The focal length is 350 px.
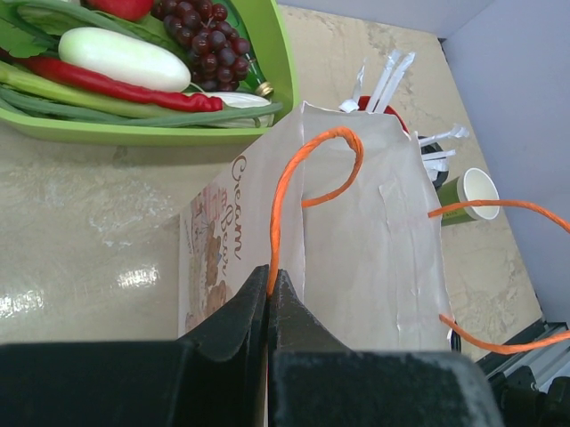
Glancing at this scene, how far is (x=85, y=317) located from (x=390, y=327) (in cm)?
30.1

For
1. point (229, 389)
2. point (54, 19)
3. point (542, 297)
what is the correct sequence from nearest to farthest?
point (229, 389), point (54, 19), point (542, 297)

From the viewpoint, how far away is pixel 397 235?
274mm

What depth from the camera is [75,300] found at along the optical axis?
353 mm

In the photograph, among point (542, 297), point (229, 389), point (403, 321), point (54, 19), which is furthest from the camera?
point (542, 297)

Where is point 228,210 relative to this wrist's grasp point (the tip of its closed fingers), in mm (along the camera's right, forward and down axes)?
(-35, 93, -29)

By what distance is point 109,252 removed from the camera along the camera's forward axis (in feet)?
1.246

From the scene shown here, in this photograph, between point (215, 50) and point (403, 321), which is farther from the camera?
point (215, 50)

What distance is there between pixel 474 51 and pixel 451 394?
1009 mm

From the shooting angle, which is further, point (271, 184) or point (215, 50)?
point (215, 50)

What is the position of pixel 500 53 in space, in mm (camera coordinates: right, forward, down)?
(484, 793, -376)

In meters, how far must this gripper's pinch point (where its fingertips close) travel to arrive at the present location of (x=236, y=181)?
0.104

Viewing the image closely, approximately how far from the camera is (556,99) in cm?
71.8

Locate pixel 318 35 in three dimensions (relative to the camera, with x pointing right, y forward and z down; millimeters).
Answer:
(51, 641, -337)

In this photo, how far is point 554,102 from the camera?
0.720 meters

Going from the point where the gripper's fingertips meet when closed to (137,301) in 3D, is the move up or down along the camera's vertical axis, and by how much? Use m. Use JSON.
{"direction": "down", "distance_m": 0.069}

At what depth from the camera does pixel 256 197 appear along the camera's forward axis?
0.205 meters

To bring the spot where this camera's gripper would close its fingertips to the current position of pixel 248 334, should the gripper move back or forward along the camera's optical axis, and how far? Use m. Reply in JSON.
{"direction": "back", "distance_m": 0.070}

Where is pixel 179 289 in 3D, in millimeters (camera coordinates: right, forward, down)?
(-129, 403, 85)

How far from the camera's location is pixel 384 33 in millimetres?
745

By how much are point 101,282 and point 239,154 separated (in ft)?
0.785

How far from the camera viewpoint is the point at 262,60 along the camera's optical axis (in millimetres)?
511

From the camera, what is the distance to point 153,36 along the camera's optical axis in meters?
0.410

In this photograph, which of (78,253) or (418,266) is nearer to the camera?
(418,266)

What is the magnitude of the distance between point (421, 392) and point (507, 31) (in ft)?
3.226

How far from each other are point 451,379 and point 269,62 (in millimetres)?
529

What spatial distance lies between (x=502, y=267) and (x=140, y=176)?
0.714 metres
